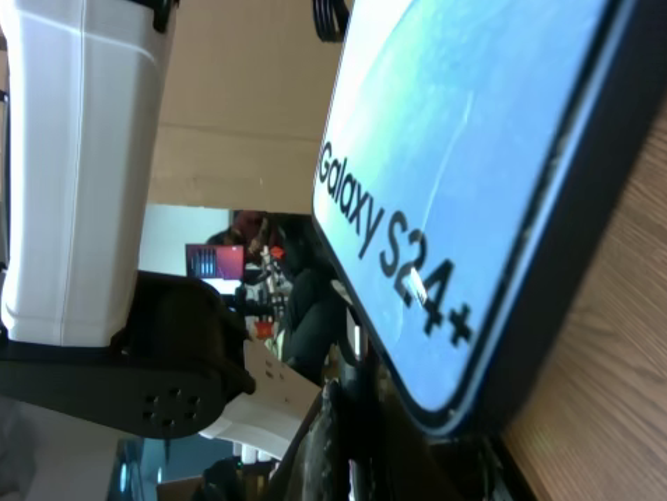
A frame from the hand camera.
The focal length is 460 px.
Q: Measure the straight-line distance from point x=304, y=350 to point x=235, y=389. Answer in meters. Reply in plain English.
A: The real-world distance between point x=304, y=350 and point x=235, y=389 is approximately 1.986 m.
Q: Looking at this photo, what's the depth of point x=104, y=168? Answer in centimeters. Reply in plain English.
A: Point x=104, y=168 has a depth from the camera of 21.4 cm.
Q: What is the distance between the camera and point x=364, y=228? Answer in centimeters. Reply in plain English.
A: Looking through the camera, point x=364, y=228 is about 7.1 cm away.
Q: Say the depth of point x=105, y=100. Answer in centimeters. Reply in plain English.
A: Looking through the camera, point x=105, y=100 is about 19.9 cm away.
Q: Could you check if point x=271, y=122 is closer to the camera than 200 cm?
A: yep
